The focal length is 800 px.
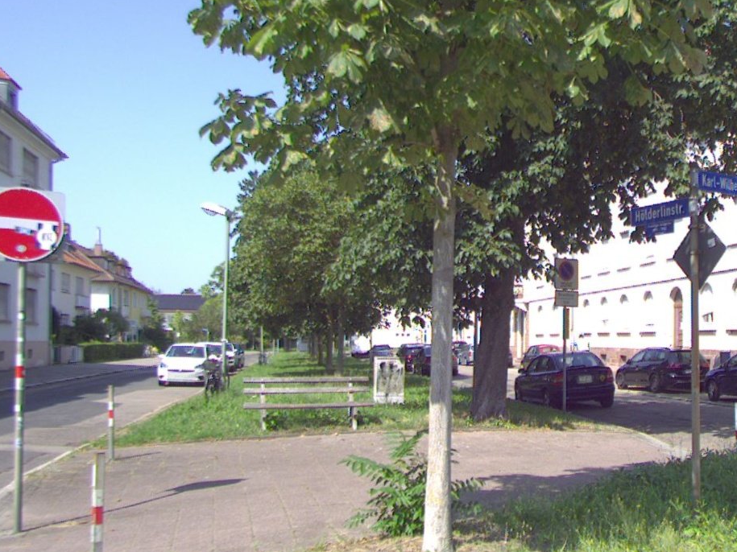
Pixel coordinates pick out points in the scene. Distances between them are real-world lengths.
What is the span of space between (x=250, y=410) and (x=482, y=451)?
4.80 m

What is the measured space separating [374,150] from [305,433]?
7.58m

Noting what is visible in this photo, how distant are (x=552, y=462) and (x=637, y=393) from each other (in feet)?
50.5

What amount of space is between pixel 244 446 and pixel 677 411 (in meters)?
9.78

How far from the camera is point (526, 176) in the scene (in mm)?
12685

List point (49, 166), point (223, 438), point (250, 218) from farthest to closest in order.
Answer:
point (49, 166)
point (250, 218)
point (223, 438)

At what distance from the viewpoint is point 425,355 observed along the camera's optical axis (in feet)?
123

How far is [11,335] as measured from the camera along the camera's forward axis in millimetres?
39932

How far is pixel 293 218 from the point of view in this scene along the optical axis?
22174 mm

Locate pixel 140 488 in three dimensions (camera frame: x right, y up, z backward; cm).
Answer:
(-233, -214, -860)

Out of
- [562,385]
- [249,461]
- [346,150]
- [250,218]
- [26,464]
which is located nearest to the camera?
[346,150]

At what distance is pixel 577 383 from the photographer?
1832 centimetres

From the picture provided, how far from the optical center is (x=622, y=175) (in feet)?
43.6

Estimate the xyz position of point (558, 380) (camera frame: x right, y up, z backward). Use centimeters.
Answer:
(447, -234, -1823)

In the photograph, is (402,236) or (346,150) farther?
(402,236)

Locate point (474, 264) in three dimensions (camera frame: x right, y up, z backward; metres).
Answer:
(1.56, 0.16, -11.57)

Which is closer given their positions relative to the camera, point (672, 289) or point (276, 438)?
point (276, 438)

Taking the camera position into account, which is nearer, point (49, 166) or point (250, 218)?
point (250, 218)

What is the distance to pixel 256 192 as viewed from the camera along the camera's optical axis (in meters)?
22.3

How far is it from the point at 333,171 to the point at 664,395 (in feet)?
63.6

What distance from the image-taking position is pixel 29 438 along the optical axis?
1348 cm

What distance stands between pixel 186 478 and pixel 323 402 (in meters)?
3.88

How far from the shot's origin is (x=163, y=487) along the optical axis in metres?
8.61
